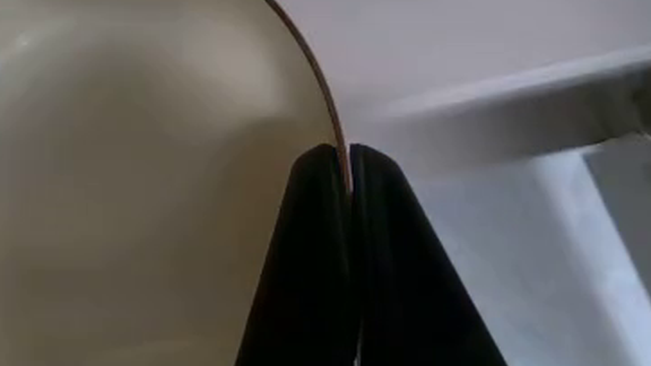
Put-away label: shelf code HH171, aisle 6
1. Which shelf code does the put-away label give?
Shelf code HH171
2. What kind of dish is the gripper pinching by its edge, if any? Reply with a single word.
Plate
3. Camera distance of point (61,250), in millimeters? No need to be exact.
163
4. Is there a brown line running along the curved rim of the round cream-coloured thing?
Yes, a thin brown line follows its curved rim.
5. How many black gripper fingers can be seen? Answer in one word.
Two
